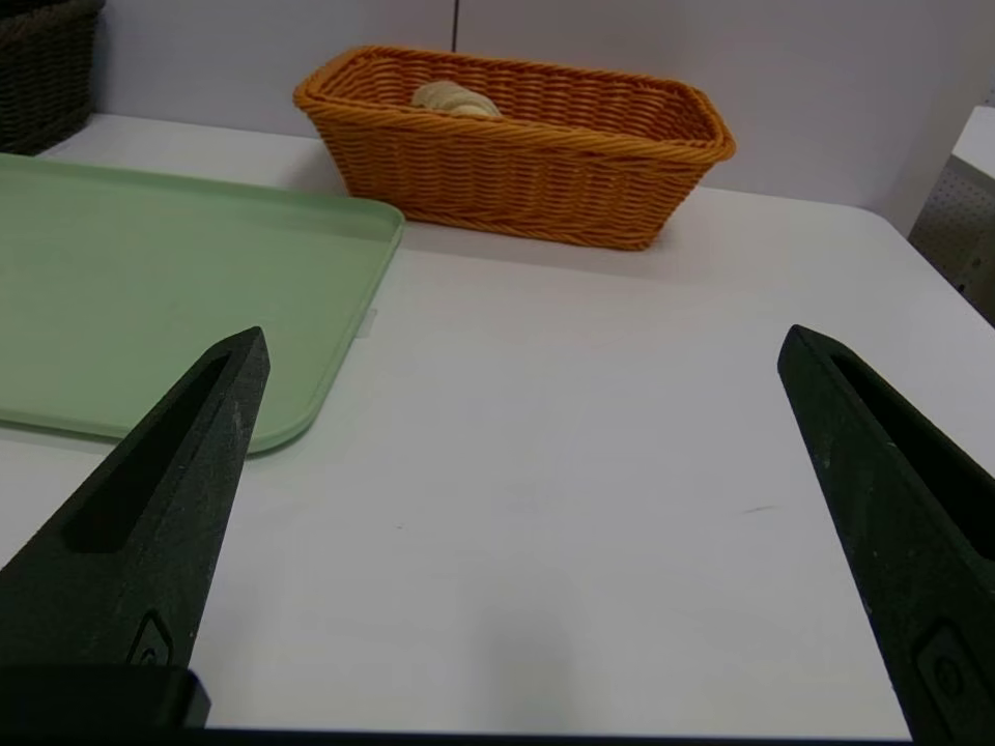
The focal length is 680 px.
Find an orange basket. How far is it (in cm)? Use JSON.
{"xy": [521, 165], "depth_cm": 44.1}
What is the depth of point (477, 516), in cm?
27.4
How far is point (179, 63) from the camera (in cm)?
60.9
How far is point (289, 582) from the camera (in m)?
0.241
